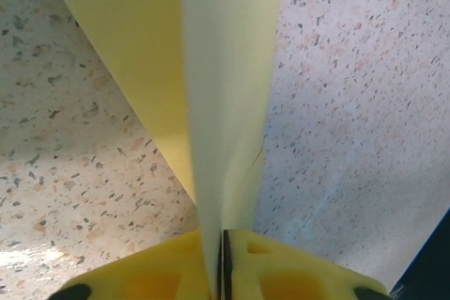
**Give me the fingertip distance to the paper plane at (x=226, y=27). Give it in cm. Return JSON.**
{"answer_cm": 6.0}

